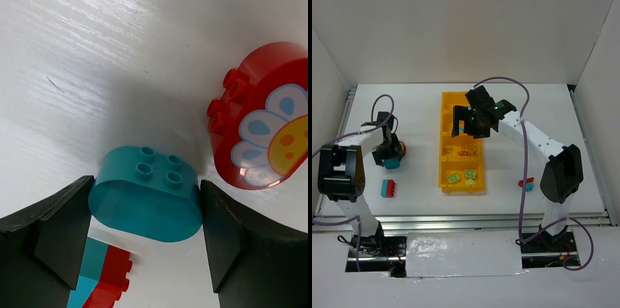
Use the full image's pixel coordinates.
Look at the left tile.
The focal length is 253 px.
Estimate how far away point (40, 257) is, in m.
0.081
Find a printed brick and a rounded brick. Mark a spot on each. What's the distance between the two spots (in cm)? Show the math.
Printed brick: pixel (278, 115), depth ≈ 9.9 cm
Rounded brick: pixel (145, 193), depth ≈ 12.7 cm
Gap across the image ≈ 6.4 cm
Depth gap = 12.7 - 9.9 = 2.8 cm
Distance = √(gap across the image² + depth gap²) = √(6.4² + 2.8²) = 7.0 cm
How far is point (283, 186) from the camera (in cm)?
15.7
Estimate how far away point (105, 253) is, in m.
0.197
